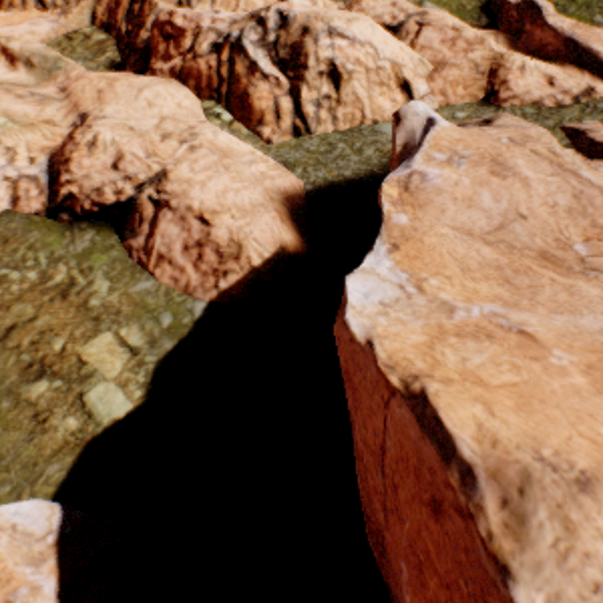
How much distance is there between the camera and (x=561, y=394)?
14210 millimetres

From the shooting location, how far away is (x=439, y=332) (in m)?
16.7

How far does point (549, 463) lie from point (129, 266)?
23440mm

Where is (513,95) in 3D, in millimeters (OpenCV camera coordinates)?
(13448, -13009, 38192)

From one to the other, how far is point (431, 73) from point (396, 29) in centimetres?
683

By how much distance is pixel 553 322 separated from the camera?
17435 mm

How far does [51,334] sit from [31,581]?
37.2ft

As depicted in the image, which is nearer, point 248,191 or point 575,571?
point 575,571

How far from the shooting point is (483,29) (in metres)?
46.8

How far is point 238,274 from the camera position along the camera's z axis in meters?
28.8

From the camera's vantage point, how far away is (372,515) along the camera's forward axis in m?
17.0

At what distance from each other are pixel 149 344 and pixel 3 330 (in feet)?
21.5

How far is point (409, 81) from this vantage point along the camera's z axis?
39.5m

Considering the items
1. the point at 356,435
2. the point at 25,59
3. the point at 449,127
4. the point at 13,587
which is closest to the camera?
the point at 356,435

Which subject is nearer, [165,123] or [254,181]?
[254,181]

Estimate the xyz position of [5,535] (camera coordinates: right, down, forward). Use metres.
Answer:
(-8.48, 6.45, 20.92)

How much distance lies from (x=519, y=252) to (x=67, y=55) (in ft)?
132

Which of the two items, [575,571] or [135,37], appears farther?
[135,37]

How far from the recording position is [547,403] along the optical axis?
14.0 metres

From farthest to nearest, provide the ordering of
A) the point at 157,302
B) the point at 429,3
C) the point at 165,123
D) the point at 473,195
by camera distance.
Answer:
the point at 429,3 → the point at 165,123 → the point at 157,302 → the point at 473,195

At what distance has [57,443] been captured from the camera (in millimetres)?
24797

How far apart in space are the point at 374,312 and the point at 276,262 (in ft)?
39.8

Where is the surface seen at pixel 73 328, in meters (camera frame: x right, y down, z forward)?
(-9.58, 0.87, 28.71)
